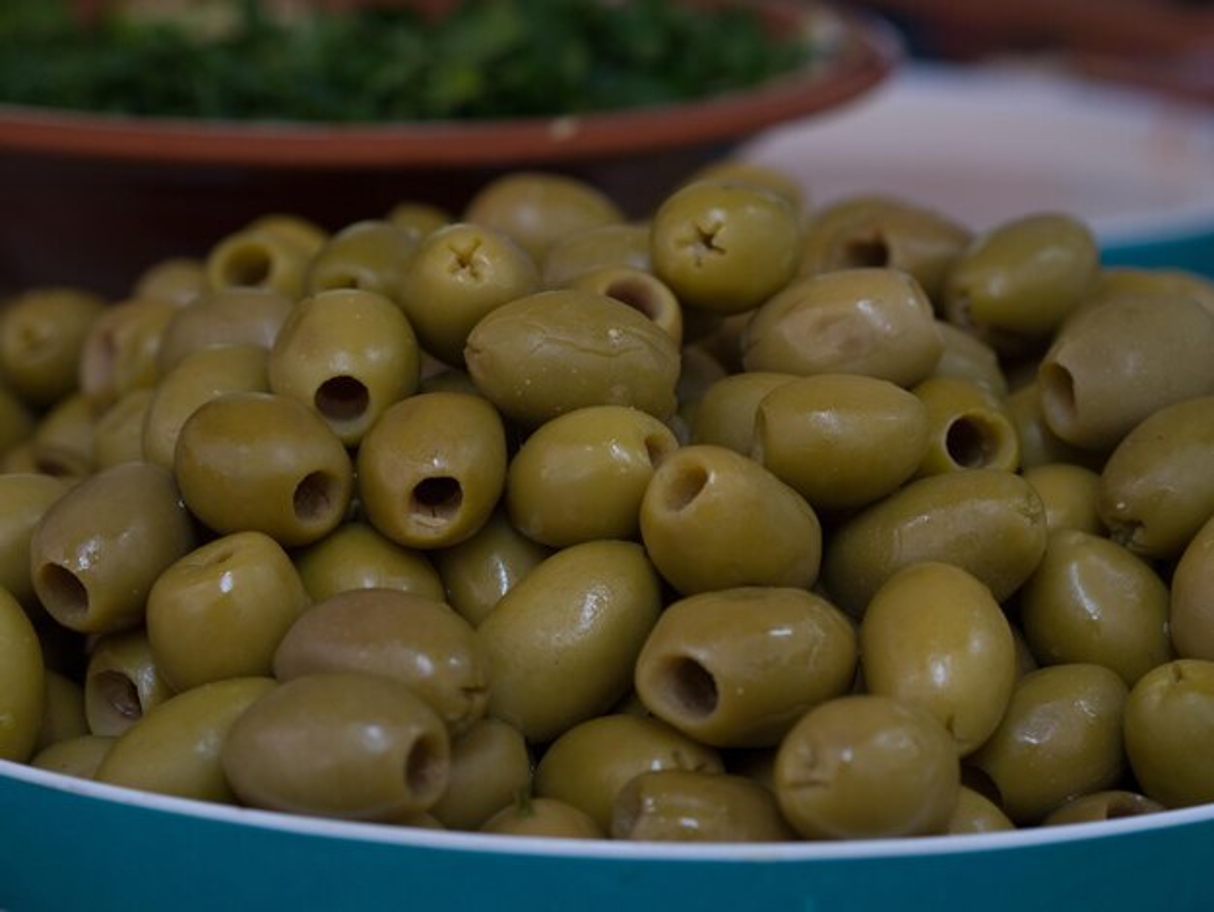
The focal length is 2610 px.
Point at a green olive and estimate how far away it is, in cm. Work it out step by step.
Pixel: (939, 532)
Endpoints: (823, 559), (1044, 511)
Apparent size = √((1044 − 823)² + (559 − 511)²) = 226 px
Actual size ≈ 2.4 cm
Depth = focal length × actual size ÷ apparent size = 2610 × 2.4 ÷ 226 = 27.7 cm
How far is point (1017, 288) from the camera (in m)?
0.315
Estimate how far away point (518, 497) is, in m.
0.279
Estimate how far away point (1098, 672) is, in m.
0.272
